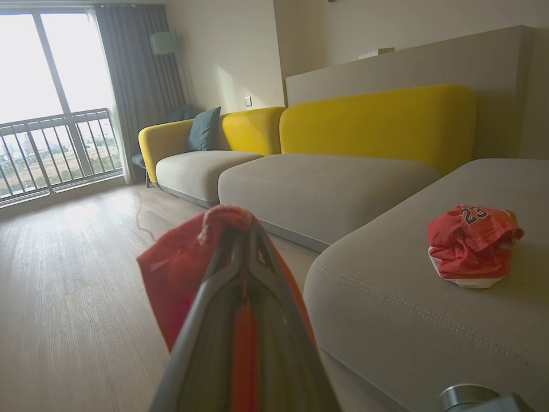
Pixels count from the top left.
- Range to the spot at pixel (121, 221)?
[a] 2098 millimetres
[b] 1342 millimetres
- [a] 2098 millimetres
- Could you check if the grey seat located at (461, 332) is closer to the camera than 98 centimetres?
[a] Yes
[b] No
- [a] Yes
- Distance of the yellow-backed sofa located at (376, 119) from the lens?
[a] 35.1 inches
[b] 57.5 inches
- [b] 57.5 inches
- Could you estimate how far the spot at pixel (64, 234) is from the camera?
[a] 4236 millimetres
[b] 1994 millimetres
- [b] 1994 millimetres
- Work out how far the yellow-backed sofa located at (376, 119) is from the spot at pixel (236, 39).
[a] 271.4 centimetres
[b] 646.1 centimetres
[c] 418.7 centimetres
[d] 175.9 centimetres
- [d] 175.9 centimetres
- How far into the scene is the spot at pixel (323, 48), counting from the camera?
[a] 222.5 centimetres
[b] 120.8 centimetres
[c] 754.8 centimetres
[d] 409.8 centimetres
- [a] 222.5 centimetres
